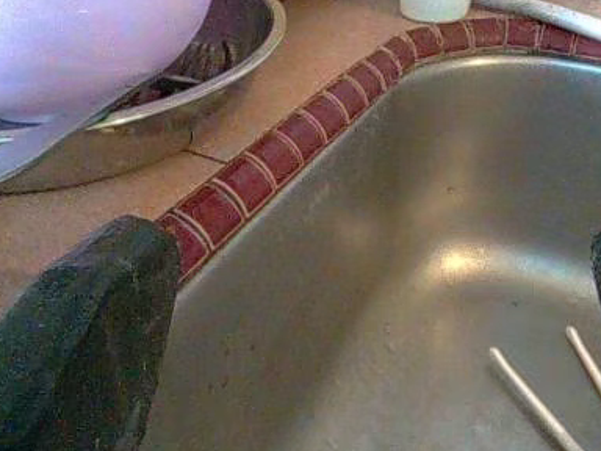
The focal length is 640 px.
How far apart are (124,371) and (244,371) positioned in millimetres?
156

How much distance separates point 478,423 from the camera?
314 millimetres

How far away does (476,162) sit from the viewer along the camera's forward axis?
1.116 feet

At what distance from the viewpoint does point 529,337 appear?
1.163 feet

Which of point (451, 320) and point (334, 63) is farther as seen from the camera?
point (451, 320)

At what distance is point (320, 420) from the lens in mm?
293

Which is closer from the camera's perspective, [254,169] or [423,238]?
[254,169]

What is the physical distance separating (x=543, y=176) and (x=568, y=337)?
0.307 ft

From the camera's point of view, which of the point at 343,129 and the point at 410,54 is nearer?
the point at 343,129

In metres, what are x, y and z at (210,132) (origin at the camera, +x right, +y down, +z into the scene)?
(-0.033, -0.035, 0.237)

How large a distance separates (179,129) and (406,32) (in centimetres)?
16.4

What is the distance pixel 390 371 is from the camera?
0.324 m

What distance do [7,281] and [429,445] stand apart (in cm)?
20.9

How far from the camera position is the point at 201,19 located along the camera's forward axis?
0.786 ft

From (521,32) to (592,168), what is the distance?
0.082m

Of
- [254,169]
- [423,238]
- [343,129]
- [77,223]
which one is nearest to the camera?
[77,223]

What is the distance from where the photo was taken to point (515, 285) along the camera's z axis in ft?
1.215

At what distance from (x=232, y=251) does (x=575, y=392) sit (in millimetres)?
219

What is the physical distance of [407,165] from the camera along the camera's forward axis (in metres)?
0.318

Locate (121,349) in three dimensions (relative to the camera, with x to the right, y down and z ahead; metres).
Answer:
(-0.021, 0.015, 0.077)

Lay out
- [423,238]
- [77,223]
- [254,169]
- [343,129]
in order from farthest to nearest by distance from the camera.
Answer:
[423,238] > [343,129] > [254,169] > [77,223]

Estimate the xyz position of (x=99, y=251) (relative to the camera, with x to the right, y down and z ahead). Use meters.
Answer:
(-0.026, 0.003, 0.083)

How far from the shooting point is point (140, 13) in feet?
0.671
